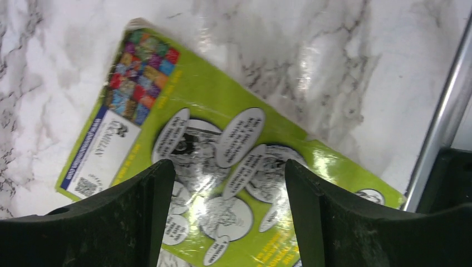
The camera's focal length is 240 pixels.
find the forward offset of the metal rail at pixel [446, 111] from the fingertips along the gripper's pointing direction
Options: 1.6 inches | 15.9 inches | 3.5 inches | 7.4 inches
=> 1.6 inches
Say whether the arm needs to shift left or right to align with the metal rail at pixel [446, 111].
Options: right | left
=> right
